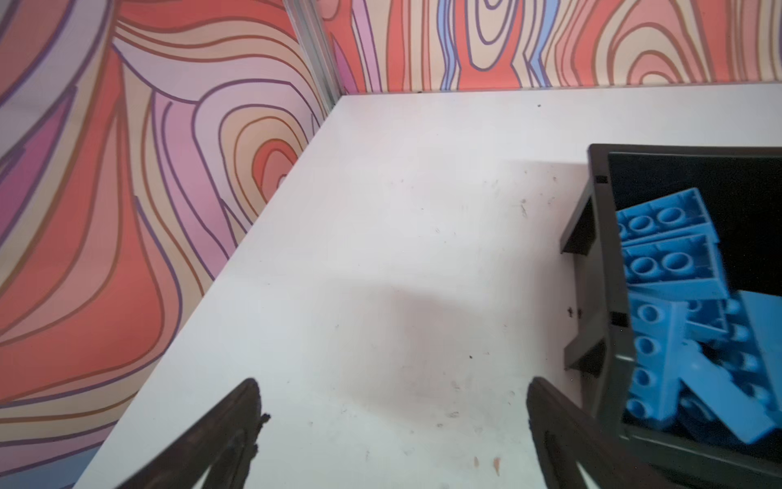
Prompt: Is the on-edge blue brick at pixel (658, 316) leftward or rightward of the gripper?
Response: right

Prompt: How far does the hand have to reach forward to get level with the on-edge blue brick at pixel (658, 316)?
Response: 2.0 in

